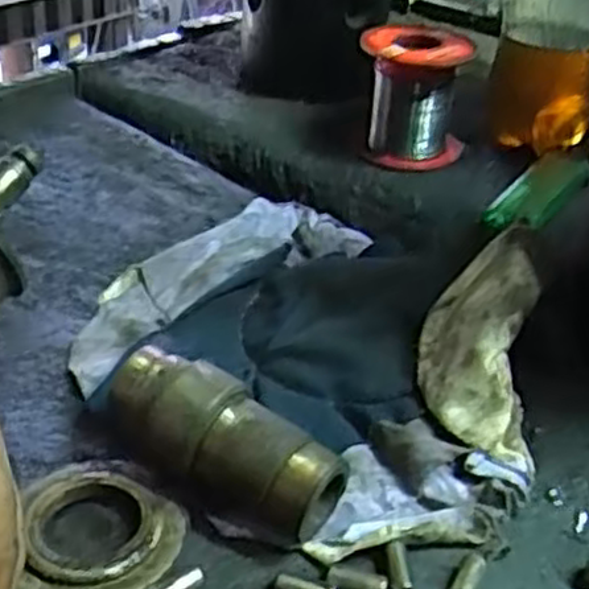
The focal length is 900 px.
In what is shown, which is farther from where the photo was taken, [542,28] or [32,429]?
[542,28]

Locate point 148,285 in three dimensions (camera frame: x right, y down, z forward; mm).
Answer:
(-55, -3, 336)

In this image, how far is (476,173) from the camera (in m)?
0.42

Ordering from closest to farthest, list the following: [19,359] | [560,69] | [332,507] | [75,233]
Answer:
[332,507] → [19,359] → [75,233] → [560,69]

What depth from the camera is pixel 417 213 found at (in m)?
0.40

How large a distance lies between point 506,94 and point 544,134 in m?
0.03

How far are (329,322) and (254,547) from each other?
85 mm

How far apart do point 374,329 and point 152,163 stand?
170 mm

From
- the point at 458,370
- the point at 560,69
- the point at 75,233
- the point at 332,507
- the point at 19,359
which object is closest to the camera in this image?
the point at 332,507

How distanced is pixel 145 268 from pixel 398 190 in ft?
0.42

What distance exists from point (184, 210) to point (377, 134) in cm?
10.7

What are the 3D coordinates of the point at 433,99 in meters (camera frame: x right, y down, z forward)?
(0.064, -0.090, 0.415)

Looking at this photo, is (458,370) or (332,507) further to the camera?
(458,370)

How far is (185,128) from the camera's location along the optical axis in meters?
0.46

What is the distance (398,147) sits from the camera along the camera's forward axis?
0.43 metres

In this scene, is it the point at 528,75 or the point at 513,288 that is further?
the point at 528,75

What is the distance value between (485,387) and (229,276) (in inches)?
4.14

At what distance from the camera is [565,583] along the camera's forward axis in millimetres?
243

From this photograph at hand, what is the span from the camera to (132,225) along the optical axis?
0.38 m

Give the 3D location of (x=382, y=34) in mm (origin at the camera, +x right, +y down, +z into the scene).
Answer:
(41, -120, 416)

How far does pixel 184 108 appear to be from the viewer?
464 mm

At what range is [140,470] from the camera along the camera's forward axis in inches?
10.13

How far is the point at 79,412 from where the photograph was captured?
0.28m
